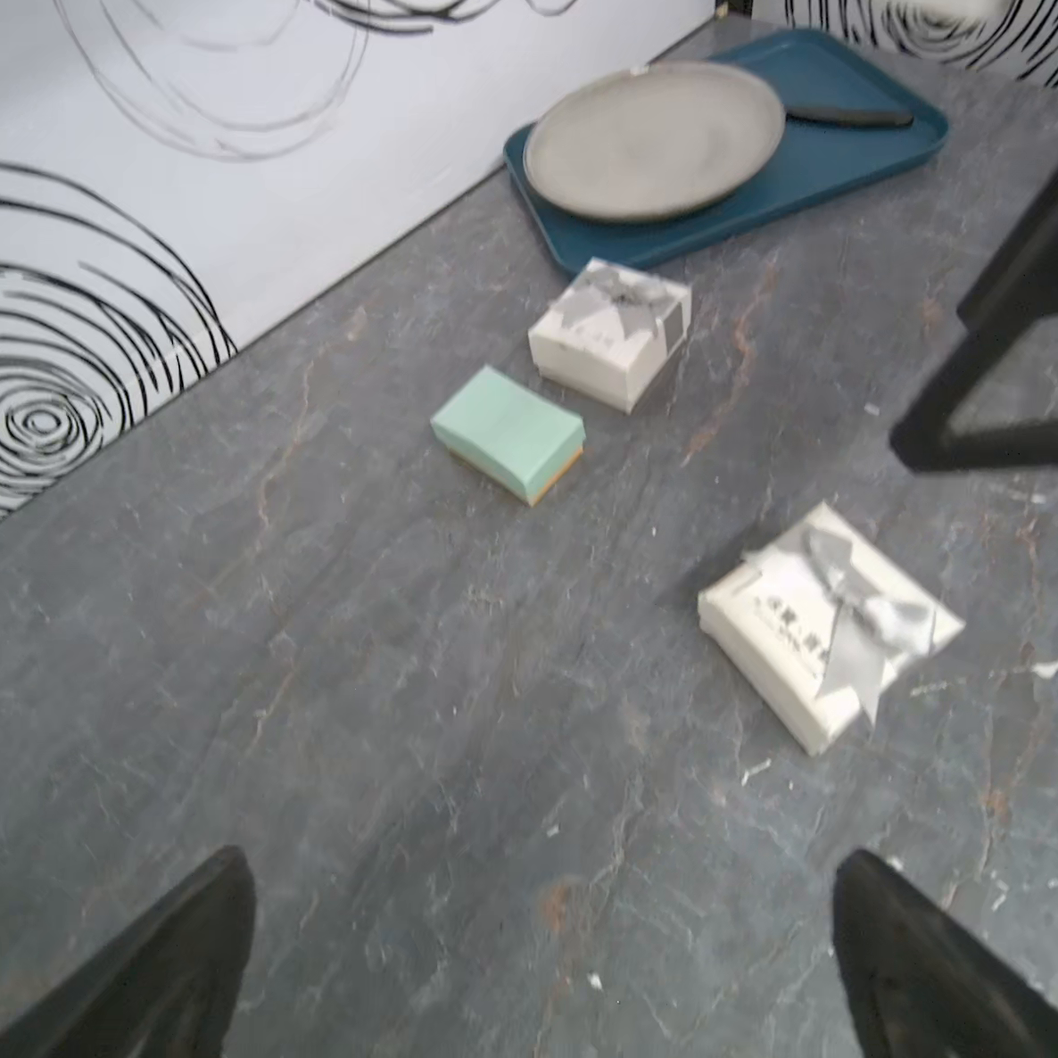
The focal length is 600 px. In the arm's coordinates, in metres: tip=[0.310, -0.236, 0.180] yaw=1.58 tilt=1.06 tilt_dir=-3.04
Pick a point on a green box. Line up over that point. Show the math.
Green box: at (509, 432)
Spot straight below the gripper: (620, 914)
Error right in the image ≈ -0.047 m
Error up in the image ≈ 0.221 m
Image right, in the arm's axes = (cos(yaw), sin(yaw)) = (cos(1.58), sin(1.58)) = (-0.009, 1.000)
Image up, in the arm's axes = (-sin(yaw), cos(yaw)) = (-1.000, -0.009)
Move = error right · image right + error up · image up = -0.047 · (-0.009, 1.000) + 0.221 · (-1.000, -0.009) = (-0.221, -0.049) m
Goal = tip + move = (0.310, -0.236) + (-0.221, -0.049) = (0.089, -0.285) m
Distance to move = √((-0.221)² + (-0.049)²) = 0.226 m
Lined up already (within 0.02 m)? 0.226 ≥ 0.02, so no
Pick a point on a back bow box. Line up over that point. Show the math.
Back bow box: at (610, 329)
Spot straight below the gripper: (620, 914)
Error right in the image ≈ 0.016 m
Error up in the image ≈ 0.280 m
Image right, in the arm's axes = (cos(yaw), sin(yaw)) = (cos(1.58), sin(1.58)) = (-0.009, 1.000)
Image up, in the arm's axes = (-sin(yaw), cos(yaw)) = (-1.000, -0.009)
Move = error right · image right + error up · image up = 0.016 · (-0.009, 1.000) + 0.280 · (-1.000, -0.009) = (-0.280, 0.013) m
Goal = tip + move = (0.310, -0.236) + (-0.280, 0.013) = (0.030, -0.223) m
Distance to move = √((-0.280)² + 0.013²) = 0.280 m
Lined up already (within 0.02 m)? 0.280 ≥ 0.02, so no
